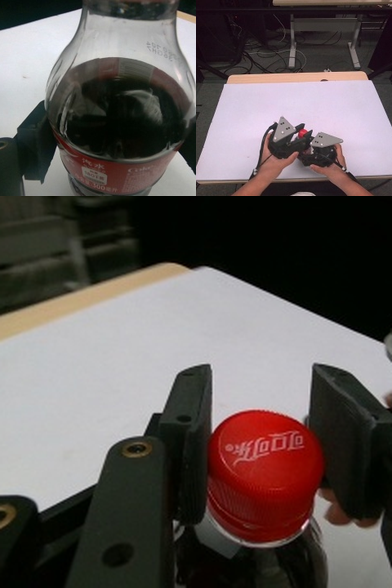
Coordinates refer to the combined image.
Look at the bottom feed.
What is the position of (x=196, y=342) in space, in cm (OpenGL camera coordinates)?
(0.2, 6.5, -46.4)

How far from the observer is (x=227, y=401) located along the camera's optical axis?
382 millimetres

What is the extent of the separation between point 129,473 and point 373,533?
271 millimetres

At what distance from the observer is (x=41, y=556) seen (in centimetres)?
6.7

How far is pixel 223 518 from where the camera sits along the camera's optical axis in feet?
0.274

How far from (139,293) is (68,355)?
173 mm

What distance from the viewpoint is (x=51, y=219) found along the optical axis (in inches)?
63.59

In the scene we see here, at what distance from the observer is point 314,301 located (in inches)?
39.92

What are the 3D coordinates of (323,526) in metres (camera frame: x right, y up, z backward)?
(0.103, -0.108, -0.274)

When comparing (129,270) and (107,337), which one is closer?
(107,337)

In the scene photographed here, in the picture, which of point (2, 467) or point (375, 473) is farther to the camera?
point (2, 467)

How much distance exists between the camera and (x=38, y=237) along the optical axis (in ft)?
5.338

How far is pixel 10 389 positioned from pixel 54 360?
60mm

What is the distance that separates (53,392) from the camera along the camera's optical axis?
39.5 cm

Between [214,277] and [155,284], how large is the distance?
10.4 centimetres

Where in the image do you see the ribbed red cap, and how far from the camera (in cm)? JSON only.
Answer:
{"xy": [264, 469], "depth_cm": 7.8}

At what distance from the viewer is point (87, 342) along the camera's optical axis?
46.4 centimetres

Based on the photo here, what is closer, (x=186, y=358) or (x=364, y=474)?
(x=364, y=474)
